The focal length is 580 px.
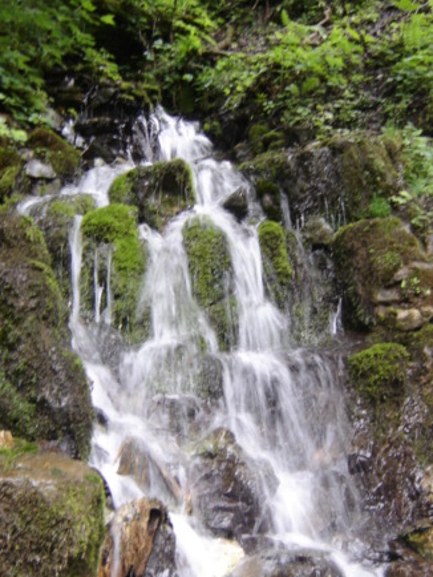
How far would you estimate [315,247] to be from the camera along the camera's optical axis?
7.44 metres

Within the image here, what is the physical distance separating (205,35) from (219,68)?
4.42 feet

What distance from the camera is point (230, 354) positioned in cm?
671

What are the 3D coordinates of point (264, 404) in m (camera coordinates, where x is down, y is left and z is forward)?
(1.24, -0.51, 6.10)

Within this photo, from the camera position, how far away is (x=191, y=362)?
254 inches

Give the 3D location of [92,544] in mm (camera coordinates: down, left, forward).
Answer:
(1469, 714, 3215)

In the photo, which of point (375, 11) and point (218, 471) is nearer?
point (218, 471)

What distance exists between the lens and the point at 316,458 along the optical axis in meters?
5.72

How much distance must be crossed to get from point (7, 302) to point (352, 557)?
3.48m

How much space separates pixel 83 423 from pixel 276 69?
26.4 ft

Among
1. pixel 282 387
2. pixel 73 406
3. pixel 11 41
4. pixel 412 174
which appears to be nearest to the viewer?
pixel 73 406

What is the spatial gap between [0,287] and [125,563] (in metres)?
2.31

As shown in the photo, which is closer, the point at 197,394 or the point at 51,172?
the point at 197,394

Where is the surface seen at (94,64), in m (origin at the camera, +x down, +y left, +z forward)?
(-4.21, 2.30, 11.22)

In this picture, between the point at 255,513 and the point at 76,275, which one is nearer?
the point at 255,513

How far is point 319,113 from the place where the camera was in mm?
9683

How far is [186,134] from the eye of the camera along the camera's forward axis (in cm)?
1131

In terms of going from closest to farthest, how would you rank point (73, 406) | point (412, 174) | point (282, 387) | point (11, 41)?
point (73, 406) → point (282, 387) → point (412, 174) → point (11, 41)

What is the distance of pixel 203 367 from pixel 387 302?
2.14 meters

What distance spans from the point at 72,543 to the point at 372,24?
11.4m

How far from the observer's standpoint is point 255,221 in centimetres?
815

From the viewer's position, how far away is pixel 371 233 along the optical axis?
684 centimetres

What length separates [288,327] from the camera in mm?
7045
